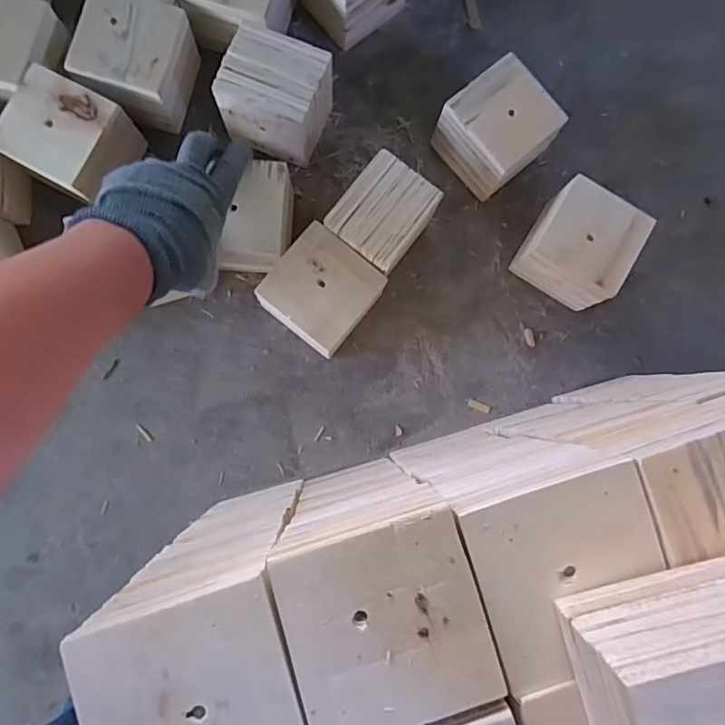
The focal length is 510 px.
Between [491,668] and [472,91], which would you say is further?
[472,91]

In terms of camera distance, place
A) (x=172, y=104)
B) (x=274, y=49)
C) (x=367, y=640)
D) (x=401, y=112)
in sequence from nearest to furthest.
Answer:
(x=367, y=640), (x=274, y=49), (x=172, y=104), (x=401, y=112)

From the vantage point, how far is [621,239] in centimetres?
49.6

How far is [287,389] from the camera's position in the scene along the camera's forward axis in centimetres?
53.8

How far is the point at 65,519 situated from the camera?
1.687 ft

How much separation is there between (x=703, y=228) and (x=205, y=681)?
2.127 feet

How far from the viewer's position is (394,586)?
237 mm

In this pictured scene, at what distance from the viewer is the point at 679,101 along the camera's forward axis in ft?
1.953

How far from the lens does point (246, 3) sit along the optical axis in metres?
0.505

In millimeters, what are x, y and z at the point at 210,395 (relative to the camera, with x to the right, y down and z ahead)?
(-157, 34, 530)

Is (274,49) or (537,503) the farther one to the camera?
(274,49)

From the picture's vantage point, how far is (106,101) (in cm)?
48.4

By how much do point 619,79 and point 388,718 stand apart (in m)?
0.680

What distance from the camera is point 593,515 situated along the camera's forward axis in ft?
0.817

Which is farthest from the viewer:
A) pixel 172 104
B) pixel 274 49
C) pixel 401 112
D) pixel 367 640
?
pixel 401 112

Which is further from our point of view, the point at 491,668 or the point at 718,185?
the point at 718,185

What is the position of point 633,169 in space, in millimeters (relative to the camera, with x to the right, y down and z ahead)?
(314, -224, 592)

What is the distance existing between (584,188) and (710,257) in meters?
0.201

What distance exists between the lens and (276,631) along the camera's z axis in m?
0.229

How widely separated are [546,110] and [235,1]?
1.067ft

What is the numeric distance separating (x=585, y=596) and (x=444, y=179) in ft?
1.513

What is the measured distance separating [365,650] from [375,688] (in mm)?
17

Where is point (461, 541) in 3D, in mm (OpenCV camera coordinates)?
(47, 85, 242)
